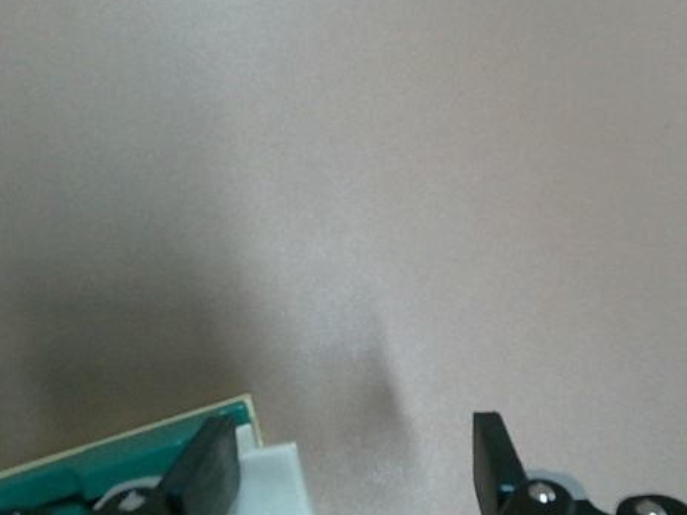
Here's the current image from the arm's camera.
From the camera, how far is the point at (x=228, y=36)?
[A] 5.6 cm
[B] 23.6 cm
[C] 11.5 cm
B
Distance of the point at (x=138, y=2) from the lens?
[A] 49.8 cm
[B] 23.2 cm
B
I'd like to know the distance between the point at (x=138, y=2) and the point at (x=462, y=422).
[A] 21.2 cm
[B] 44.8 cm
A
please estimate depth for the point at (x=484, y=475)
[A] 3.4 cm
[B] 6.8 cm
[C] 13.6 cm
[D] 1.7 cm
C
what depth is the point at (x=282, y=5) at
[A] 24.2 cm
[B] 15.9 cm
A
i need the depth for the point at (x=462, y=422)
[A] 22.9 cm
[B] 36.5 cm
A
Quick one: depth of the point at (x=665, y=267)?
[A] 50.1 cm
[B] 12.8 cm
[C] 25.3 cm
C
